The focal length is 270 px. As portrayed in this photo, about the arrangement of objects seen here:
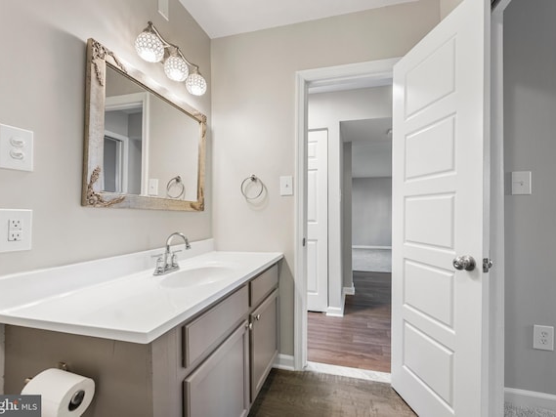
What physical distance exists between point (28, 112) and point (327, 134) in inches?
95.5

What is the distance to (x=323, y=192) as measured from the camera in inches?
114

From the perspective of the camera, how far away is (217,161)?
2.04 metres

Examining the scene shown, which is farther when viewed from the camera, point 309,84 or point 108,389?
point 309,84

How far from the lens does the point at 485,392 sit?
1088mm

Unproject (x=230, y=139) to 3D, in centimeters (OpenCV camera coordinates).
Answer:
(-35, -52, 201)

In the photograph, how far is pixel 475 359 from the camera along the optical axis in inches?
43.5

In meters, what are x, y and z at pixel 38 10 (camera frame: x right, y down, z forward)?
(-0.83, -0.69, 0.96)

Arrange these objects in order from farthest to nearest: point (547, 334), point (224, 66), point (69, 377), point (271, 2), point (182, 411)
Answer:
1. point (224, 66)
2. point (271, 2)
3. point (547, 334)
4. point (182, 411)
5. point (69, 377)

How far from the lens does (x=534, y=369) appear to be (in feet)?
4.67

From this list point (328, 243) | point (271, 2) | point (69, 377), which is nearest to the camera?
point (69, 377)

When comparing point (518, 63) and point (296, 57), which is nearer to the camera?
point (518, 63)

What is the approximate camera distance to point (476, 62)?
1.12 metres

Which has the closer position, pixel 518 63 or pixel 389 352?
pixel 518 63

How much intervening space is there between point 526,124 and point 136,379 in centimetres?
208

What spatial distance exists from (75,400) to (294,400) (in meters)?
1.22

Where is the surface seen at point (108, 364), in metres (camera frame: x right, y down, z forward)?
(-0.46, 0.43, 0.75)

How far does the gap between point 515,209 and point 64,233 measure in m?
2.16

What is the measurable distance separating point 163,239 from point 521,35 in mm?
2316

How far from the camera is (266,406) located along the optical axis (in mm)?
1499

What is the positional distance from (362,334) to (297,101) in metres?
2.03

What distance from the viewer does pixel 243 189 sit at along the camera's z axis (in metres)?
1.98

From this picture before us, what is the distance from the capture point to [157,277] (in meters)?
1.27
